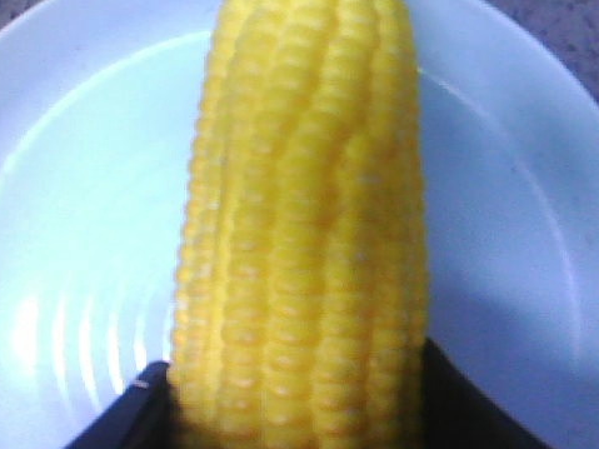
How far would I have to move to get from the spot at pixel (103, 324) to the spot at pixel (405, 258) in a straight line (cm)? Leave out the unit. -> 8.5
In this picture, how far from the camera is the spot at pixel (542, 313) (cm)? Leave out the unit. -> 14.8
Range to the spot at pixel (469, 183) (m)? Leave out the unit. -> 0.152
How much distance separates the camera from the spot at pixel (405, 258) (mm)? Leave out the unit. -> 109
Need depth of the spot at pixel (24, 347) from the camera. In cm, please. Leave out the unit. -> 15.4
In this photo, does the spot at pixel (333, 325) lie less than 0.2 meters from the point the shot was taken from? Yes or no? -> Yes
